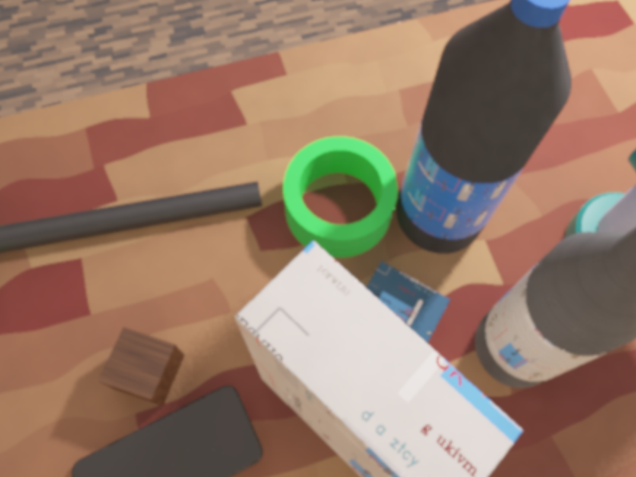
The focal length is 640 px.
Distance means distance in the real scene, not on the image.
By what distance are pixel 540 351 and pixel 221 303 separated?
283mm

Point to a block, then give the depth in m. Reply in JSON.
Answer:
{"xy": [142, 366], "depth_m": 0.522}

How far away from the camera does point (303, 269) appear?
368 mm

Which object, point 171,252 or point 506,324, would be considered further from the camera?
point 171,252

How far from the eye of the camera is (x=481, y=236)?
24.13 inches

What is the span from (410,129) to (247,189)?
184mm

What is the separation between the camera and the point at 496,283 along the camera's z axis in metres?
0.596

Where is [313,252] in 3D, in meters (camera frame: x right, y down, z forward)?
(-0.002, 0.008, 0.372)

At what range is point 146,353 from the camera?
0.526 metres

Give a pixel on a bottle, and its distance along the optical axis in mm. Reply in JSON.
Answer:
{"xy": [594, 291], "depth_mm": 366}

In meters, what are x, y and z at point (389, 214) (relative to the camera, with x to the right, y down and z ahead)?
(0.065, -0.022, 0.568)

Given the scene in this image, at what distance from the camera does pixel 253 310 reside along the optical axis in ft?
1.181

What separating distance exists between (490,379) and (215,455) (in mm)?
243

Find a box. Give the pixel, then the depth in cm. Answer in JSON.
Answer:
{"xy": [375, 389], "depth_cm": 34.5}

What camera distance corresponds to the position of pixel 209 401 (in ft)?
1.802

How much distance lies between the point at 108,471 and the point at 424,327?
11.10 inches

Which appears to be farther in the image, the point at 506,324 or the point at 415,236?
the point at 415,236

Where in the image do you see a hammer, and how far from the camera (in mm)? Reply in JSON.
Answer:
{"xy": [65, 228], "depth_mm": 586}

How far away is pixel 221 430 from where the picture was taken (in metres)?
0.541

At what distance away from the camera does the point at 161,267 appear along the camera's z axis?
0.599 m
